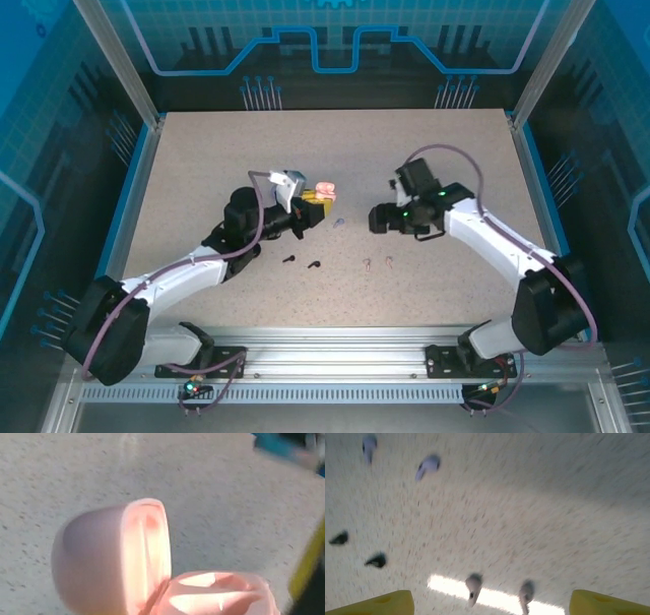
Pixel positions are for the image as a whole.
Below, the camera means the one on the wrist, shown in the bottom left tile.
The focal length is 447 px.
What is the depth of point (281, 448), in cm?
22.5
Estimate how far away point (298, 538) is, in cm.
53.2
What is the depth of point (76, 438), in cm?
55.0
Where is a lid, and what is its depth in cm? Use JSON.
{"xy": [113, 562], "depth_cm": 7.2}
